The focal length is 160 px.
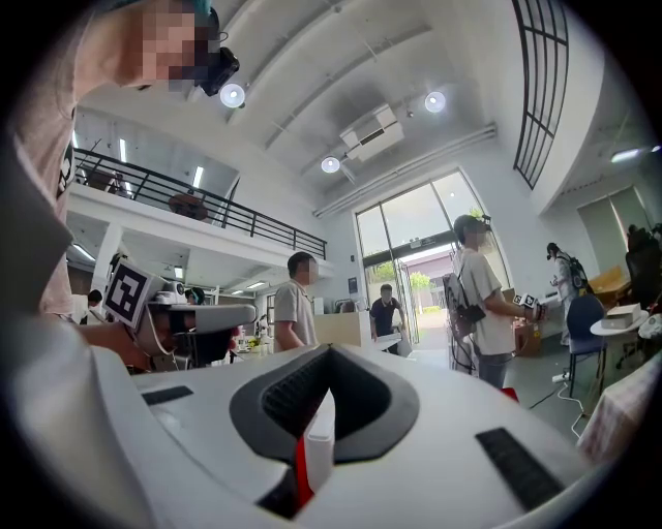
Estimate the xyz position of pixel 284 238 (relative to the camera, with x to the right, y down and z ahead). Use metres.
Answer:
(-1.121, -0.600, 3.784)

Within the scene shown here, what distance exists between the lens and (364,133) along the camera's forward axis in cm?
266.6

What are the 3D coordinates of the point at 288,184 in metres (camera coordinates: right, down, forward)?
(-1.225, -2.282, 4.216)

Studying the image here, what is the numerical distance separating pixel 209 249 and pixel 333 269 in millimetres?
3089

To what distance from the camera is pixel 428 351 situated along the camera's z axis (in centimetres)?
280.9

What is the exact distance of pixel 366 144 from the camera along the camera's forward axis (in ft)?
9.815

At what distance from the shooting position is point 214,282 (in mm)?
4428

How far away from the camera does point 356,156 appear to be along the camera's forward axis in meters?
3.393

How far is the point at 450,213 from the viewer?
2.946 meters

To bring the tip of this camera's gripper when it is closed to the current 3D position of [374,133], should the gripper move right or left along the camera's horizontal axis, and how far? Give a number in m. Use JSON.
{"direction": "right", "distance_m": 0.904}

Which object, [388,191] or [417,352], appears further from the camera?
[388,191]

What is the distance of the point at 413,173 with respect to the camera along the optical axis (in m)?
3.383

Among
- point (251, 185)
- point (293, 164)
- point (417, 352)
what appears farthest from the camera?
point (293, 164)

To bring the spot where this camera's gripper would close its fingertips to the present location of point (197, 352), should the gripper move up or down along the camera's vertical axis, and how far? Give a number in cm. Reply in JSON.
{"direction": "down", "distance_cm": 6.9}

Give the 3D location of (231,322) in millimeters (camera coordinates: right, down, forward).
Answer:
(-119, 73, 163)

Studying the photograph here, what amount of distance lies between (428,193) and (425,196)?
118 mm

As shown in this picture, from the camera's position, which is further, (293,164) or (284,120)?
(293,164)

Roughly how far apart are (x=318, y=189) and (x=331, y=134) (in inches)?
75.73

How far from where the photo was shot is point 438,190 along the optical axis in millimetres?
3205

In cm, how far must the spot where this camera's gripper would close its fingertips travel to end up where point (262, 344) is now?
179.8

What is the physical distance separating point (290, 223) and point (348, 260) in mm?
1854

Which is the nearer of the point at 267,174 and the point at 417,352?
the point at 417,352

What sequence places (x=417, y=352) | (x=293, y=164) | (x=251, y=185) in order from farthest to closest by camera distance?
(x=293, y=164) > (x=251, y=185) > (x=417, y=352)

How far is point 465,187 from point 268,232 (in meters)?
4.815

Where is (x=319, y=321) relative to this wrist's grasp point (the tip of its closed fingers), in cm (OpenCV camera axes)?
(-11.0, 59.4, 151.7)

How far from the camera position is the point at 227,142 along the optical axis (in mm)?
2999

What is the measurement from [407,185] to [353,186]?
149.5 centimetres
